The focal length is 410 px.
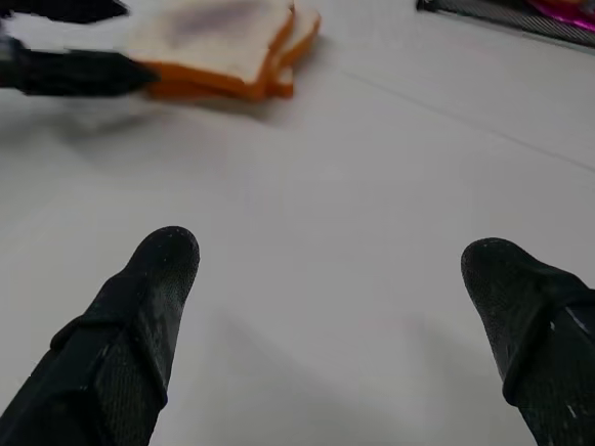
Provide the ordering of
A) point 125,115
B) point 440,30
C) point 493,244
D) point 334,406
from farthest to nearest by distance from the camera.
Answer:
1. point 440,30
2. point 125,115
3. point 334,406
4. point 493,244

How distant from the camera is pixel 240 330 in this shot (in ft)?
0.51

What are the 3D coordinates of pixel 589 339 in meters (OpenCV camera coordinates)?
(0.045, 0.018, 0.062)

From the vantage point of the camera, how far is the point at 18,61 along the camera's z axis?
0.730 ft

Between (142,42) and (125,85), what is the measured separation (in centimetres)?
6.2

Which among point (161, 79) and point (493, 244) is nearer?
point (493, 244)

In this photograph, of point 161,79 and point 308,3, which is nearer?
point 161,79

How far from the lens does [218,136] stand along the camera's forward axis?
10.08 inches

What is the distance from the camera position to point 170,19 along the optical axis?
31.3 centimetres

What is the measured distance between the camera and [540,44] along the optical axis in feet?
1.16

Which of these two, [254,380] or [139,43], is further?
[139,43]

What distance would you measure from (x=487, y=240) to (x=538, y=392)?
0.04 metres

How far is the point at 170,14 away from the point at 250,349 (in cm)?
28.3

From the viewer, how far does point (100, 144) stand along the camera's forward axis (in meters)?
0.25

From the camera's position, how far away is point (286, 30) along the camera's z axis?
0.30 meters

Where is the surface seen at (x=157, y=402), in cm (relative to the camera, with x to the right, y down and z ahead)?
(-2.7, 3.4, 7.5)

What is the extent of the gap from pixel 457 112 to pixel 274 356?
0.22 metres

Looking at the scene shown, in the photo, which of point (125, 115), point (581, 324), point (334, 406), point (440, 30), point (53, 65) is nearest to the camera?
point (581, 324)

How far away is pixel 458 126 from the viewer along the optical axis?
0.883 feet

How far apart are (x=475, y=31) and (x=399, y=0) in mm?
91

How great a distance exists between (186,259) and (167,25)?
273mm

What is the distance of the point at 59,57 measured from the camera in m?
0.23

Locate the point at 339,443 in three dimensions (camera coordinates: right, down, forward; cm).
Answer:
(1.4, 7.4, 13.3)
